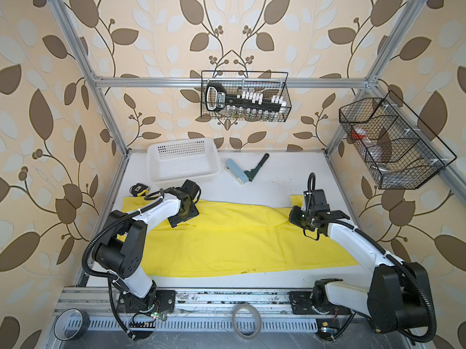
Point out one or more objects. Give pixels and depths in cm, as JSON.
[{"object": "green pipe wrench", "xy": [251, 174], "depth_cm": 110.9}, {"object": "clear tape roll", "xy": [238, 333], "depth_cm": 66.4}, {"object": "black socket set rail", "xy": [217, 98], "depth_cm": 86.6}, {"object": "red item in wire basket", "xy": [361, 133], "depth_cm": 82.4}, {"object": "black tape roll", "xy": [85, 324], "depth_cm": 72.2}]
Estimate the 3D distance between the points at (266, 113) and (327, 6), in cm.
40.1
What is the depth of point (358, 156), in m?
0.792
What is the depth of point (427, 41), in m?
0.695
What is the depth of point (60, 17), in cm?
74.3
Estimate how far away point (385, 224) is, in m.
0.871
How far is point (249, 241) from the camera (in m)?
0.903
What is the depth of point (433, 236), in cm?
67.6
